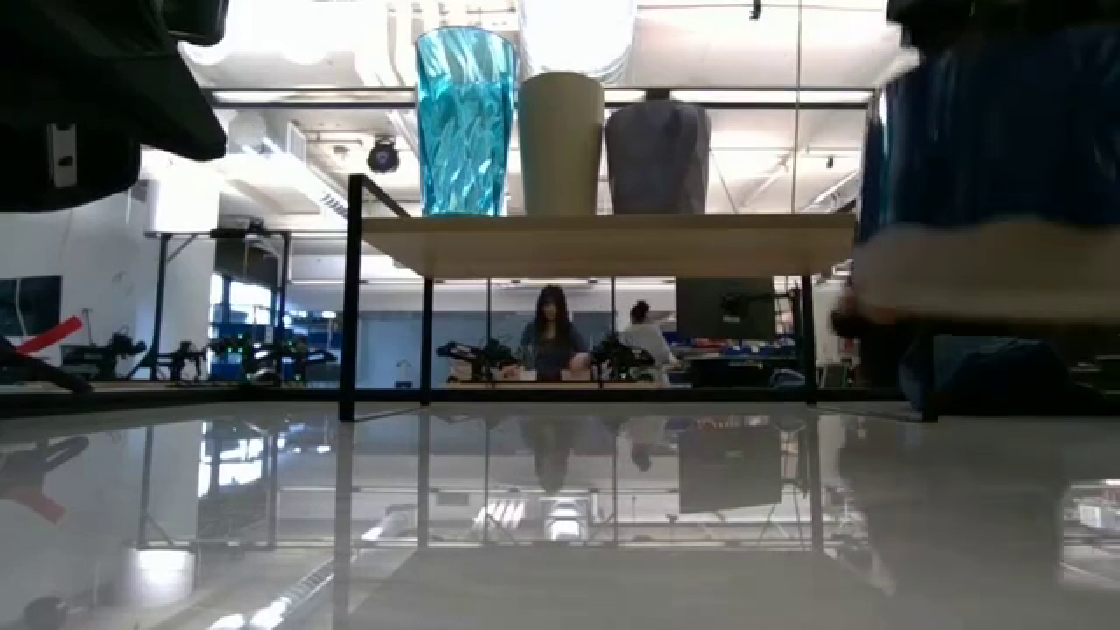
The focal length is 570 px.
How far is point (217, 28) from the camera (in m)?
0.28
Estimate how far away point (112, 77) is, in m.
0.19
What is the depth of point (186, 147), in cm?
20.4
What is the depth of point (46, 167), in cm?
25.1
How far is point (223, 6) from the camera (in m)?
0.27
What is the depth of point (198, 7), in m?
0.27
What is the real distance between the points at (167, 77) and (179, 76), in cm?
0.5
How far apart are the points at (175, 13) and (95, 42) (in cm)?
9.3
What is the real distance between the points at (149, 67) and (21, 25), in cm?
3.5
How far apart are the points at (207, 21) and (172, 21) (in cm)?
1.5
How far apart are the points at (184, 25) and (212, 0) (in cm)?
1.8
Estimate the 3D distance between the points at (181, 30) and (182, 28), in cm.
0.1
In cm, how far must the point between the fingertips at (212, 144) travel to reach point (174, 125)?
1.3
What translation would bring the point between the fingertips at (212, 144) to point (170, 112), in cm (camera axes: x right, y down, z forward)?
-0.8, -0.8, -1.1
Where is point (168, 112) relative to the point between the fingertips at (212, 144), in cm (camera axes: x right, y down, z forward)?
-0.8, -0.8, -1.1
